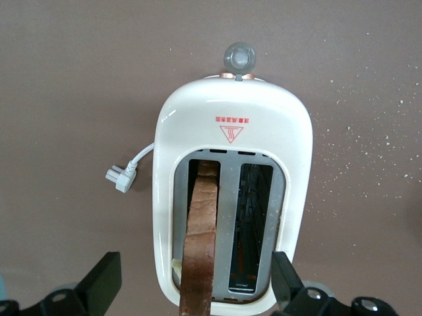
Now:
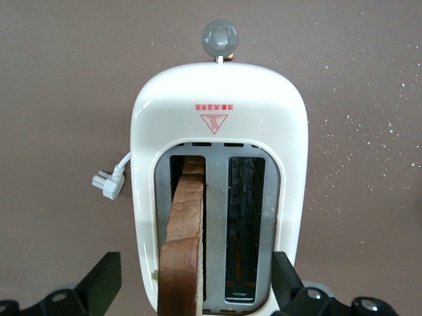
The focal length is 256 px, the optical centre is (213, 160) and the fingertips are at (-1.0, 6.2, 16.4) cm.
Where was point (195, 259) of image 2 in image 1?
[212, 250]
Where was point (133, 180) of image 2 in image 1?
[154, 180]
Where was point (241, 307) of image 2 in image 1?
[242, 296]
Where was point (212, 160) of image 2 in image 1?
[226, 166]
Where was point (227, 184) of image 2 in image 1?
[238, 186]
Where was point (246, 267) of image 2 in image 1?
[247, 261]
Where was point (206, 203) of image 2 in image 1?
[218, 202]
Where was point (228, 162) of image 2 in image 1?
[240, 168]
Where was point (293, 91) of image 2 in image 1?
[302, 109]
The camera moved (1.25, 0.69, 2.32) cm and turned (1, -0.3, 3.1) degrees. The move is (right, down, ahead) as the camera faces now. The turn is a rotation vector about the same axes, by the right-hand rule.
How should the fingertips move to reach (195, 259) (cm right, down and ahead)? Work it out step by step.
In image 1: (212, 250)
Lens distortion: small
Without the rotation = (212, 250) rotated by (-1, 0.3, -3.1) degrees = (218, 255)
Parallax in x = 218 - 195 = 23 px
Pixels from centre = 218 - 213 = 5 px
Depth = (focal length * move right - pixels from centre * move ahead) / parallax = (256 * 1.25 - 5 * 2.32) / 23 = (320 - 11.6) / 23 = 308.4 / 23 = 13.4 cm
Right of the camera = (x - centre x) * depth / focal length = (195 - 213) * 13.4 / 256 = -0.9 cm
Down from the camera = (y - centre y) * depth / focal length = (259 - 160) * 13.4 / 256 = 5.2 cm
From the fingertips = (right, down, depth) - fingertips = (-0.9, 5.2, 13.4) - (-1.0, 6.2, 16.4) = (0.1, -1.0, -3.0) cm
Would the fingertips close on that exact spot? maybe
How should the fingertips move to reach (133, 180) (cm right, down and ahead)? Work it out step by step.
In image 1: (154, 180)
Lens distortion: small
Without the rotation = (154, 180) rotated by (-1, 0.3, -3.1) degrees = (157, 188)
Parallax in x = 157 - 133 = 24 px
Pixels from centre = 157 - 213 = -56 px
Depth = (focal length * move right - pixels from centre * move ahead) / parallax = (256 * 1.25 - (-56) * 2.32) / 24 = (320 - (-129.92)) / 24 = 449.92 / 24 = 18.7 cm
Right of the camera = (x - centre x) * depth / focal length = (133 - 213) * 18.7 / 256 = -5.8 cm
Down from the camera = (y - centre y) * depth / focal length = (180 - 160) * 18.7 / 256 = 1.5 cm
From the fingertips = (right, down, depth) - fingertips = (-5.8, 1.5, 18.7) - (-1.0, 6.2, 16.4) = (-4.8, -4.7, 2.3) cm
Would the fingertips close on that exact spot? no
